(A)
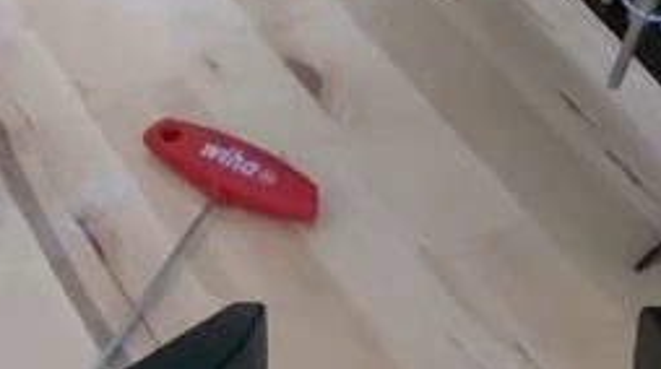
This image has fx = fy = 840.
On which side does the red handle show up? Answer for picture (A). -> left
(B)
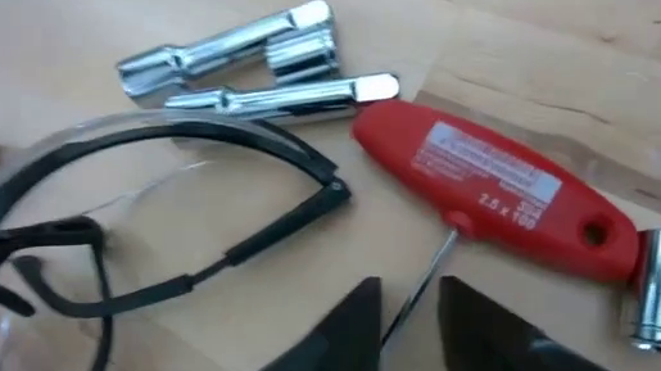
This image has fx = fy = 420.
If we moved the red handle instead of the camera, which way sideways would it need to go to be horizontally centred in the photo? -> left
